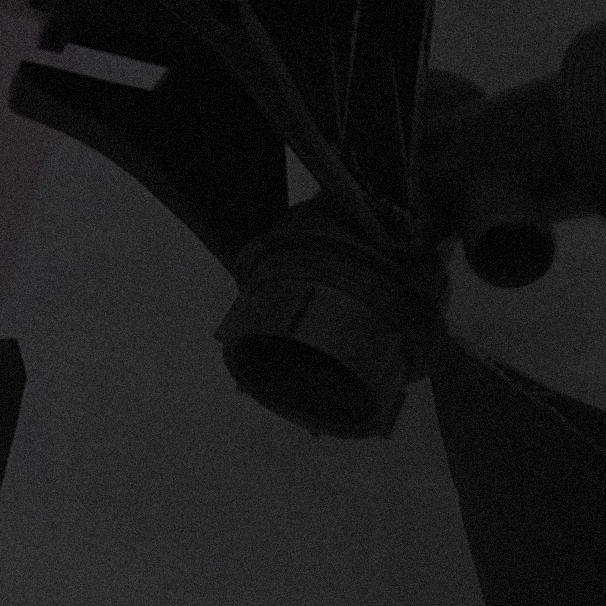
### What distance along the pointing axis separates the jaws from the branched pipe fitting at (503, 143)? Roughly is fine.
6 cm

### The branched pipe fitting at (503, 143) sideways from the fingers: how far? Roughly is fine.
7 cm to the right

